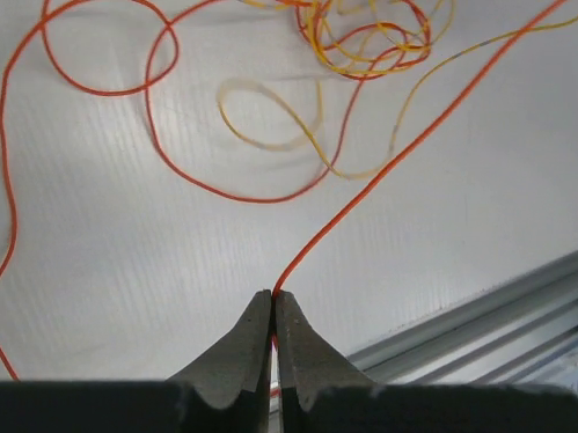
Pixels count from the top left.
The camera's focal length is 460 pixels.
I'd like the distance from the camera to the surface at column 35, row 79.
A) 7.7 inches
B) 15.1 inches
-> A) 7.7 inches
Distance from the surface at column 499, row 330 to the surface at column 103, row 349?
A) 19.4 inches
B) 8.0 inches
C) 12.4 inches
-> C) 12.4 inches
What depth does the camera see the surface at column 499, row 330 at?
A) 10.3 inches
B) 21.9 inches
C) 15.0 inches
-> C) 15.0 inches
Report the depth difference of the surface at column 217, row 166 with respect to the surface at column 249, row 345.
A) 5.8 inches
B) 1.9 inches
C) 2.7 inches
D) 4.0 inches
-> A) 5.8 inches
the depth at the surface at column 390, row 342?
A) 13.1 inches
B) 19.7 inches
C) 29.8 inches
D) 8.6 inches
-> A) 13.1 inches
